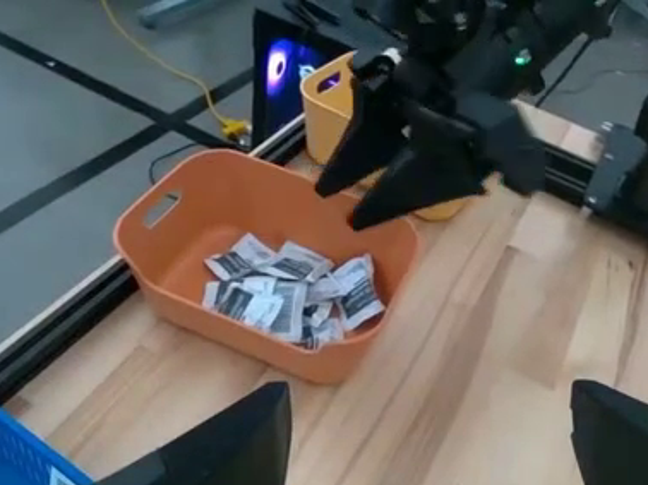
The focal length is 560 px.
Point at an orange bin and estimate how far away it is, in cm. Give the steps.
Location: (230, 196)
Edge pixels: (221, 343), (294, 175)
Span in the image = sqrt((294 - 221)^2 + (343 - 175)^2) = 183 px
Real span: about 15.3 cm
Depth = focal length * real span / span in the image = 560 * 15.3 / 183 = 46.8 cm
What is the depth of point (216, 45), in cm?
238.7
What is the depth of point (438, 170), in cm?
31.3
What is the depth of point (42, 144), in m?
1.77
